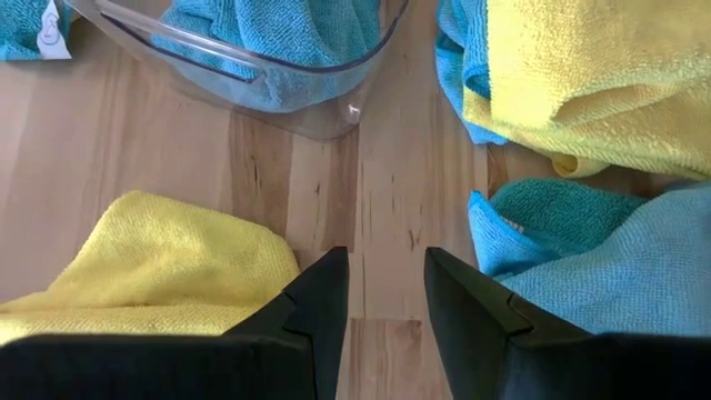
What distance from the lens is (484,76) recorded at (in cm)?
20.8

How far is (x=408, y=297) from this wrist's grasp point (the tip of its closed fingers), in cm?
12.4

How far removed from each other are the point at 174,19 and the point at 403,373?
26.4 centimetres

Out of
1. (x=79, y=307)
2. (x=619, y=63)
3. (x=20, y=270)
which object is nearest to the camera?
(x=619, y=63)

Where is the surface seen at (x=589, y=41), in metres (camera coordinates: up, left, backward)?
(0.074, -0.106, -0.163)

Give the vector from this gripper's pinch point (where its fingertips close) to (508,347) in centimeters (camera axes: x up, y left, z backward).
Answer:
(-0.5, -1.5, 5.0)

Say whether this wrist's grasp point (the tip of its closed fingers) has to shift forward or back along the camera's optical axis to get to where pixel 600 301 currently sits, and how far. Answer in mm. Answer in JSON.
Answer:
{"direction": "forward", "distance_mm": 56}

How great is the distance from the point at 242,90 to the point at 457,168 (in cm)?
14.3

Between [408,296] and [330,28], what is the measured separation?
16.7 cm

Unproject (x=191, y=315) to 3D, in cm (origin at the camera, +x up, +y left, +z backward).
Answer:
(-6.0, 9.0, -19.3)

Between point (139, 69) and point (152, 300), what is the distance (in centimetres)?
15.9

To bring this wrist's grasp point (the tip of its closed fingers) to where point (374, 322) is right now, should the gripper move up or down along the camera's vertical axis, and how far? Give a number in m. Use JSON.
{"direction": "down", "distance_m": 0.055}

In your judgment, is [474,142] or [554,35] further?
[474,142]

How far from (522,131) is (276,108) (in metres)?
0.15

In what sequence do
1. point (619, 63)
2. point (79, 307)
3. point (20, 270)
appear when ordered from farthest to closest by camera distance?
1. point (20, 270)
2. point (79, 307)
3. point (619, 63)

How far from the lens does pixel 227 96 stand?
0.740 ft

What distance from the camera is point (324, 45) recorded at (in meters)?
0.20

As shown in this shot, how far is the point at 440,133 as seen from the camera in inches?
9.72

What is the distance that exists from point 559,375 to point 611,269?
15.0cm

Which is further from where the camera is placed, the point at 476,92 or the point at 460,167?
the point at 460,167

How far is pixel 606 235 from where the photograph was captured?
0.21 metres

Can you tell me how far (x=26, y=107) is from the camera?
0.24 meters

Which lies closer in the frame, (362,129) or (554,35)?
(554,35)

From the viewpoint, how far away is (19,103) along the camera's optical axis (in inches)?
9.36

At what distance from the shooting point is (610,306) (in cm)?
16.6

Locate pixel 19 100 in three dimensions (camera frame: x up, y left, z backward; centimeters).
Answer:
(6.9, 22.6, -23.8)

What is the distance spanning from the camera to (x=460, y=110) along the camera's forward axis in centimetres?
24.3
